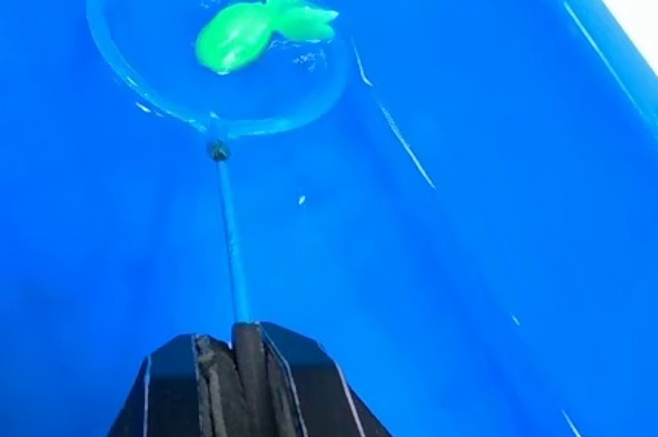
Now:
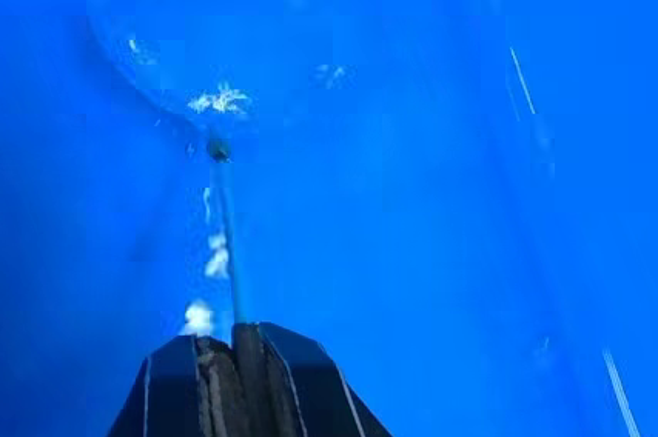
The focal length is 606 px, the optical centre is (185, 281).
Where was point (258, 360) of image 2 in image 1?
on the gripper
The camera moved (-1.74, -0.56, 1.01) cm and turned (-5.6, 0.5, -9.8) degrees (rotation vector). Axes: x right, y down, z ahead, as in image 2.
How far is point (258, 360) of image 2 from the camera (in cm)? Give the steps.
Match in image 1: it moves with the camera, so can't triangulate
Depth by eye: about 8.0 cm
